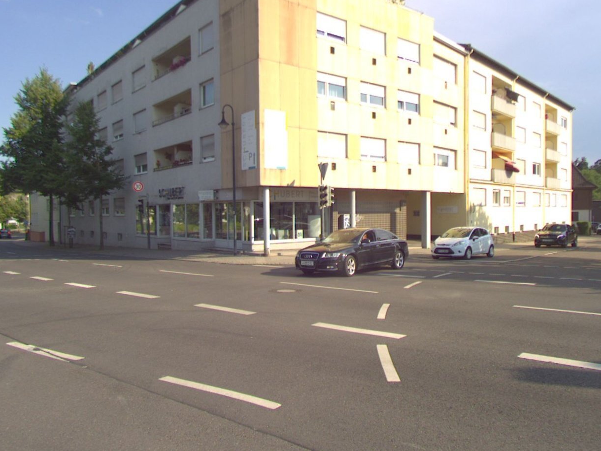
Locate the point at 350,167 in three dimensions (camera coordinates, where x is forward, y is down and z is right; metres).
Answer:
(24.71, -2.84, 2.49)

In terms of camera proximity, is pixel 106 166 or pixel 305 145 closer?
pixel 305 145

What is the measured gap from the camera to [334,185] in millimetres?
24066

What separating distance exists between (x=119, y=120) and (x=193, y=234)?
38.7ft

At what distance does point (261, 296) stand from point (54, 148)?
33.7m

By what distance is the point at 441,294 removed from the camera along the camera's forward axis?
10686 mm

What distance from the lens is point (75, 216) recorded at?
45.9 m

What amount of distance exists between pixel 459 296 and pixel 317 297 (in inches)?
118

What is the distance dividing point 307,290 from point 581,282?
22.9 ft

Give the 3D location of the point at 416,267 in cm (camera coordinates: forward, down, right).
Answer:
(1729, 143, 407)

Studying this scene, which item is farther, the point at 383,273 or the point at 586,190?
the point at 586,190

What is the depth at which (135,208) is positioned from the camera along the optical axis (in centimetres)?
3365

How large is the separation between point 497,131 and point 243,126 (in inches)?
955

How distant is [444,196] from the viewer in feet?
113

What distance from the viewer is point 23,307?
9.23 meters

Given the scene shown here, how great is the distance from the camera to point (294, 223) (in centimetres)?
2880

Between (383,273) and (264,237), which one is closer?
(383,273)

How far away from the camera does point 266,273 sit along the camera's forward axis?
15914mm

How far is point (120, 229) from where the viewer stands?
119ft

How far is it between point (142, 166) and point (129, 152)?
1.99 metres

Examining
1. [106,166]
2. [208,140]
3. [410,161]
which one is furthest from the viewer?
[106,166]

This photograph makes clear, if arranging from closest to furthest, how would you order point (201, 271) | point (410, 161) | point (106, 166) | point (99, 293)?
point (99, 293) → point (201, 271) → point (410, 161) → point (106, 166)

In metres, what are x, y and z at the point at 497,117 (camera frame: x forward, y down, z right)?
(39.14, -8.42, 15.73)
